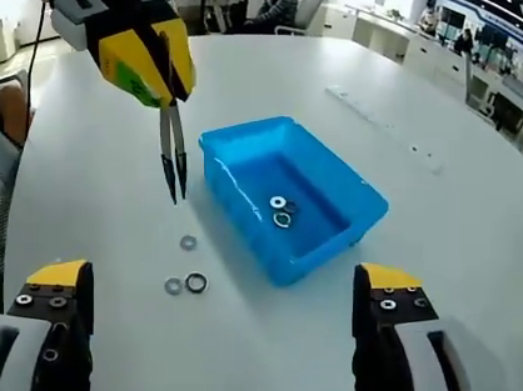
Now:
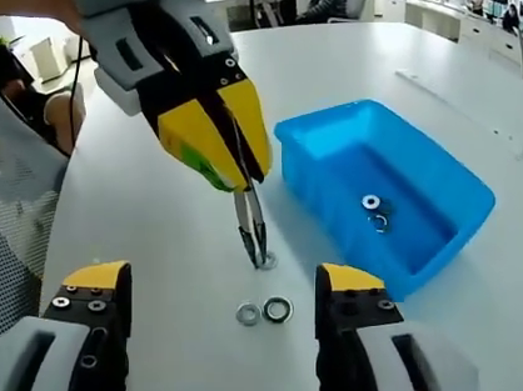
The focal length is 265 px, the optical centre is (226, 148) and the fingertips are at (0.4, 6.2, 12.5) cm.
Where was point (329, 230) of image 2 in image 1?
[238, 222]
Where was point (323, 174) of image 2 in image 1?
[238, 177]
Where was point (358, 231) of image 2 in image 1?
[263, 225]
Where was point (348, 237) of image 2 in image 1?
[253, 229]
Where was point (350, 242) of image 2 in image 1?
[255, 233]
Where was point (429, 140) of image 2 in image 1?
[332, 154]
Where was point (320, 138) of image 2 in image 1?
[240, 147]
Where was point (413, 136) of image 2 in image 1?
[319, 150]
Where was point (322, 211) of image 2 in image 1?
[233, 207]
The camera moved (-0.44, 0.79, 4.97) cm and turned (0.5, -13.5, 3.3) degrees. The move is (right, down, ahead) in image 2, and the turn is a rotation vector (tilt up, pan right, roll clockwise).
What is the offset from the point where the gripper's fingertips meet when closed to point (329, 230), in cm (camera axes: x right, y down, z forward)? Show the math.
In image 1: (238, 222)
Lens distortion: too large to triangulate
Depth ≈ 17.5 cm
Right of the camera ≈ 7.5 cm
Down from the camera ≈ 6.0 cm
From the fingertips = (right, down, depth) - fingertips = (7.5, 6.0, 17.5) - (0.4, 6.2, 12.5) = (7.1, -0.2, 5.0) cm
If I closed now, would that point be between the fingertips? no
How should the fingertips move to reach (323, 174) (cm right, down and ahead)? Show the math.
In image 1: (238, 177)
Lens distortion: too large to triangulate
Depth ≈ 16.6 cm
Right of the camera ≈ 6.4 cm
Down from the camera ≈ 1.7 cm
From the fingertips = (right, down, depth) - fingertips = (6.4, 1.7, 16.6) - (0.4, 6.2, 12.5) = (6.0, -4.5, 4.1) cm
If I closed now, would that point be between the fingertips? no
